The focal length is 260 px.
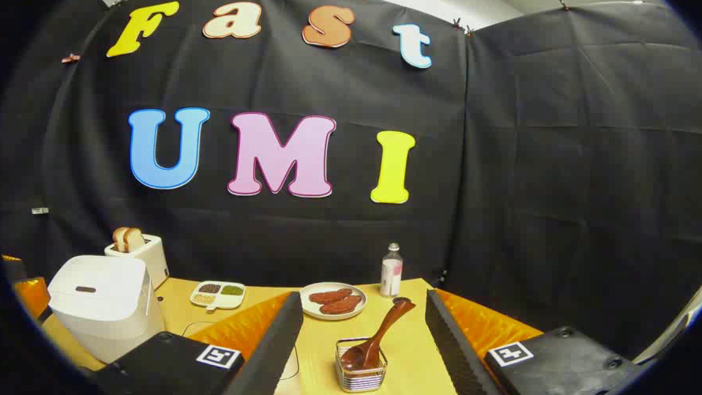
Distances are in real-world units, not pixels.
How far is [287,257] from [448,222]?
2.393ft

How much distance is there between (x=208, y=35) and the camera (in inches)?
25.89

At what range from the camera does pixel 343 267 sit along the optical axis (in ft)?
3.059

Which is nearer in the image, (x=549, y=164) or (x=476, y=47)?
(x=549, y=164)

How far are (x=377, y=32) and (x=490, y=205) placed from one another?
40.65 inches

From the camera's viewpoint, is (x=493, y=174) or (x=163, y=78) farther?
(x=493, y=174)

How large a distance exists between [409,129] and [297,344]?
0.959 metres

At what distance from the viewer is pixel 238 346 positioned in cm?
8.1

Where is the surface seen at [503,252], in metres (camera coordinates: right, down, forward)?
(0.613, 0.264, 0.874)

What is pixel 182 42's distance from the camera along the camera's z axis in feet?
2.059

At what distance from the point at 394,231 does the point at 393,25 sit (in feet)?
3.685

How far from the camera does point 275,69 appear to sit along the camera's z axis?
789 millimetres

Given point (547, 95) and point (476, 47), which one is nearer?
point (547, 95)

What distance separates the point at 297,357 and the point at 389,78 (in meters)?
1.142

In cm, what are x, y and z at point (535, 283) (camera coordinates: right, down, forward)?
(68.7, 38.4, 71.7)

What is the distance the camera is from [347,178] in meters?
0.917

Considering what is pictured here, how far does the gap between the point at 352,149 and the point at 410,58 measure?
0.615 m

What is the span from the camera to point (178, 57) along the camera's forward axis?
0.637 metres

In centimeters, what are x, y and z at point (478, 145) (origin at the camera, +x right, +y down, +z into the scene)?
(58.9, -26.7, 104.6)

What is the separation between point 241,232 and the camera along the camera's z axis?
817 millimetres

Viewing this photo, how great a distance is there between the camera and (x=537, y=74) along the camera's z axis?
750 millimetres
